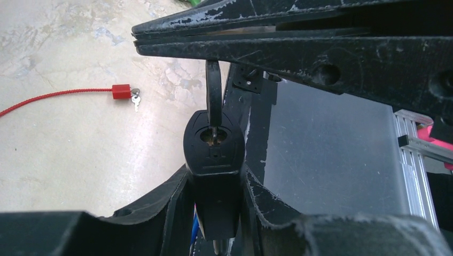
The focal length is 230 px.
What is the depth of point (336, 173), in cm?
52.4
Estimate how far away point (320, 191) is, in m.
0.491
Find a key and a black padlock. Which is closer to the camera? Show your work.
Key: pixel (135, 98), depth ≈ 44.2 cm
Black padlock: pixel (214, 157), depth ≈ 9.9 cm
Comparison: 9.9 < 44.2
Closer to the camera: black padlock
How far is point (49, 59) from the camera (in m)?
0.417
